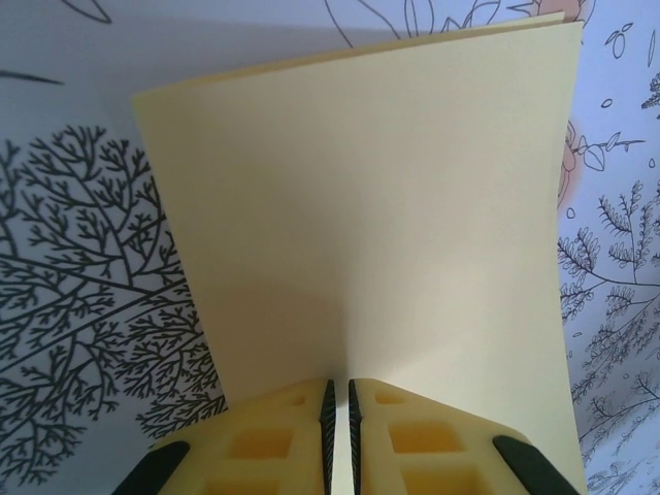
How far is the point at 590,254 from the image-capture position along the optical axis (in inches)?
4.96

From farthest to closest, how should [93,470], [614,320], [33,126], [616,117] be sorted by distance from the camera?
[614,320] → [616,117] → [93,470] → [33,126]

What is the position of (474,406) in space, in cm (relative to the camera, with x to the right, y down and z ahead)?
(4.3, 4.8, 12.1)

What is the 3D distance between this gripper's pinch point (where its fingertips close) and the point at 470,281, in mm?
43

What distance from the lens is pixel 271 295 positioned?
0.256ft

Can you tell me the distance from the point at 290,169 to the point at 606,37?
0.285ft

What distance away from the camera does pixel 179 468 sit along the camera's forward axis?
5.6 centimetres

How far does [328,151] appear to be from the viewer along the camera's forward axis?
7.3 cm

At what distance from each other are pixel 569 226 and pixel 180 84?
0.357ft

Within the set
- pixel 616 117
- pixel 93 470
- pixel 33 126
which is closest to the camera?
pixel 33 126

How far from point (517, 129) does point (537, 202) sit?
0.022m

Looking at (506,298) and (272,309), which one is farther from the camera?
(506,298)

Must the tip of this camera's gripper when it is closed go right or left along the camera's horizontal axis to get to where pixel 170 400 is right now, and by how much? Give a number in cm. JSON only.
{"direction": "left", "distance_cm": 3.3}

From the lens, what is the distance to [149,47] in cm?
5.6

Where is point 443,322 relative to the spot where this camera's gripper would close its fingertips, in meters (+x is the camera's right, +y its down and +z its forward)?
(0.026, -0.015, 0.009)

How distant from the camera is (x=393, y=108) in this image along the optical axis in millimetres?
76

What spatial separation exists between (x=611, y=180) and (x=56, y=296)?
0.140m

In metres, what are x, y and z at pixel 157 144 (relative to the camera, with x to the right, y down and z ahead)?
(-0.027, -0.016, 0.060)

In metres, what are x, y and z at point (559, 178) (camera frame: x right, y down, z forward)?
(0.060, -0.018, 0.106)

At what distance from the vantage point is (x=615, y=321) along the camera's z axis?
150 millimetres

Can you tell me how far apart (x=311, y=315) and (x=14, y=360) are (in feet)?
0.164

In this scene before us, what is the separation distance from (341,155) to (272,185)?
14 millimetres

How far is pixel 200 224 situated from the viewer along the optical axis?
6.7 cm

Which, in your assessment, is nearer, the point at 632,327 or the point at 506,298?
the point at 506,298

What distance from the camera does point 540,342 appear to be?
0.128 m

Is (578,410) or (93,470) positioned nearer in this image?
(93,470)

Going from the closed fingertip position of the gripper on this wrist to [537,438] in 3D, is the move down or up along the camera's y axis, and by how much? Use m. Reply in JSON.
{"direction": "down", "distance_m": 0.038}
